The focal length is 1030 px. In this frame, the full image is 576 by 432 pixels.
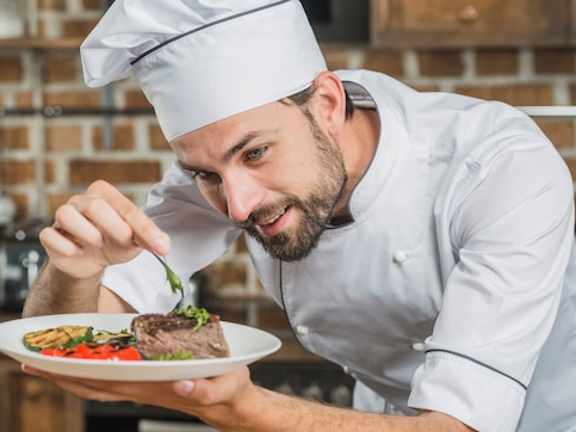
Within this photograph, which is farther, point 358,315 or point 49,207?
point 49,207

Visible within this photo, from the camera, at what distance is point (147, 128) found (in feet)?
8.66

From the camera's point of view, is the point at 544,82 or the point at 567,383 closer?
the point at 567,383

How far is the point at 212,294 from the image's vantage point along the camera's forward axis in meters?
2.56

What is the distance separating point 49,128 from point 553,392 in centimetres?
163

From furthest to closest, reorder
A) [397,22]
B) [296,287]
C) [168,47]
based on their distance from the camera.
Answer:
1. [397,22]
2. [296,287]
3. [168,47]

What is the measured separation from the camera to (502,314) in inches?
47.5

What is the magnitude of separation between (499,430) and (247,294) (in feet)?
4.89

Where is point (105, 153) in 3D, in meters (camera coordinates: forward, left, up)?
(2.65, 0.47, 0.16)

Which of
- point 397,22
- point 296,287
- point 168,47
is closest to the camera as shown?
point 168,47

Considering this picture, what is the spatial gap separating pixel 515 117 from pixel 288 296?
0.43 meters

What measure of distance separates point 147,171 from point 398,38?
75cm

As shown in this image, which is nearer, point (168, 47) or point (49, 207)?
point (168, 47)

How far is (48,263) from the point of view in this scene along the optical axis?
1378mm

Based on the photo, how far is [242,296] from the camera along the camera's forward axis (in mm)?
2663

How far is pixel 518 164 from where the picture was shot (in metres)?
1.30

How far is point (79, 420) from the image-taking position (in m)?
2.23

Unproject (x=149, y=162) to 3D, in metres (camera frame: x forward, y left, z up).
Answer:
(2.64, 0.36, 0.14)

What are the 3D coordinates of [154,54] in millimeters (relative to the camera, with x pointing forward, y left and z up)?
(1301, 170, 205)

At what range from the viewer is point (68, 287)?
4.34 ft

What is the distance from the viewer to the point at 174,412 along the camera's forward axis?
7.22 ft

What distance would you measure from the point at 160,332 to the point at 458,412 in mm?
371

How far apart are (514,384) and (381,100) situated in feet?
1.48
